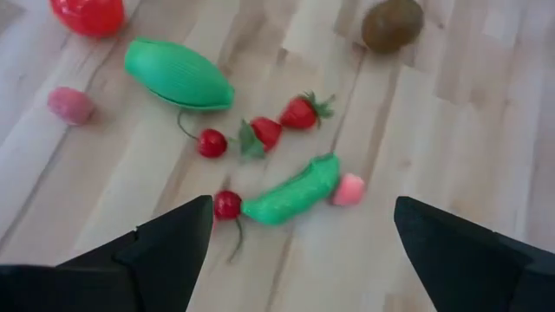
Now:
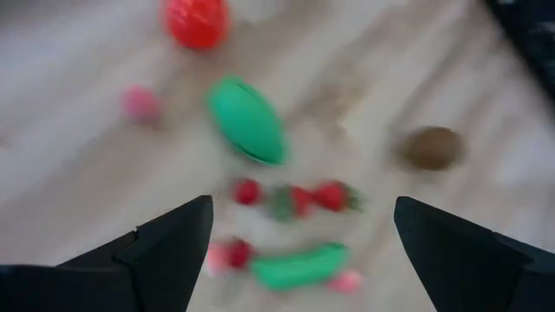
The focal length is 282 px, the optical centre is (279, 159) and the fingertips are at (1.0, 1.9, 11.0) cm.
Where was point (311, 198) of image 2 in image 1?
[280, 124]
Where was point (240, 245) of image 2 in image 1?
[226, 196]
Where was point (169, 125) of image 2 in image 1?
[109, 115]
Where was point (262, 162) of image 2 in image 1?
[212, 108]
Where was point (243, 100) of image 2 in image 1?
[157, 54]
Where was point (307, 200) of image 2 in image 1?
[277, 128]
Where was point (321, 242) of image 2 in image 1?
[308, 162]
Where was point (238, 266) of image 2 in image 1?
[234, 216]
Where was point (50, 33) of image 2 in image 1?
out of view
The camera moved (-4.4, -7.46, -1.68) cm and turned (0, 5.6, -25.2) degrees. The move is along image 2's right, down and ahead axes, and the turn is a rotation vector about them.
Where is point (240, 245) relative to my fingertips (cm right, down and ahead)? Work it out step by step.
Same point in image 1: (226, 196)
Lens distortion: small
With the camera's turn undone = (226, 196) rotated by (0, -5.6, 25.2) degrees = (187, 164)
Shift in y = 164 - 245 = -81 px
Pixels from centre = 164 - 159 = 5 px
Depth = (focal length * move down - pixels from centre * move ahead) / shift = (282 * (-7.46) - 5 * (-1.68)) / (-81) = (-2103.72 - (-8.4)) / (-81) = -2095.32 / (-81) = 25.9 cm
Right of the camera = (x - centre x) * depth / focal length = (240 - 279) * 25.9 / 282 = -3.6 cm
Down from the camera = (y - centre y) * depth / focal length = (245 - 159) * 25.9 / 282 = 7.9 cm
From the fingertips = (right, down, depth) - fingertips = (-3.6, 7.9, 25.9) - (1.0, 1.9, 11.0) = (-4.6, 6.0, 14.9) cm
Between the fingers? no
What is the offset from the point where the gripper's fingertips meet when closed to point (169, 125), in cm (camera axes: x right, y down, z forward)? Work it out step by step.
Same point in image 1: (109, 115)
Lens distortion: small
With the camera's turn undone = (109, 115) rotated by (0, -5.6, 25.2) degrees = (108, 34)
Shift in y = 34 - 125 = -91 px
Pixels from centre = 34 - 159 = -125 px
Depth = (focal length * move down - pixels from centre * move ahead) / shift = (282 * (-7.46) - (-125) * (-1.68)) / (-91) = (-2103.72 - 210) / (-91) = -2313.72 / (-91) = 25.4 cm
Right of the camera = (x - centre x) * depth / focal length = (169 - 279) * 25.4 / 282 = -9.9 cm
Down from the camera = (y - centre y) * depth / focal length = (125 - 159) * 25.4 / 282 = -3.1 cm
From the fingertips = (right, down, depth) - fingertips = (-9.9, -3.1, 25.4) - (1.0, 1.9, 11.0) = (-10.9, -5.0, 14.4) cm
Between the fingers? no
